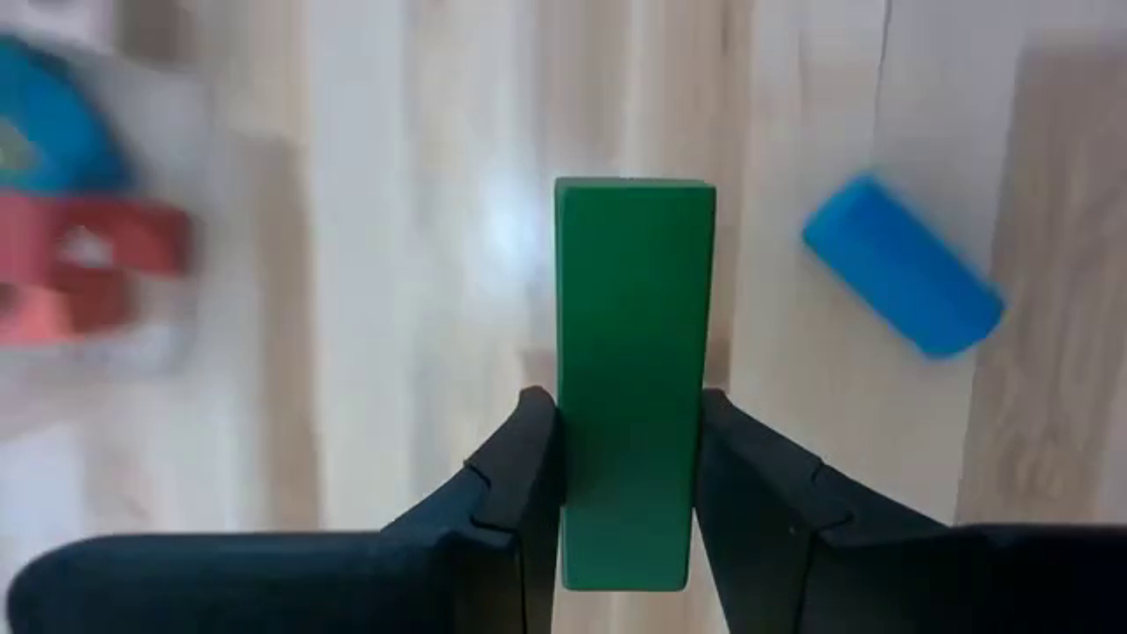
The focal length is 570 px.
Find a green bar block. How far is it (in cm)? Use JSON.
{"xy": [636, 226], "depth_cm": 8.5}
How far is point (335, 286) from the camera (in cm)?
23.8
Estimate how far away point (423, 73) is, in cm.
21.8
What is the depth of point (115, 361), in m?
0.260
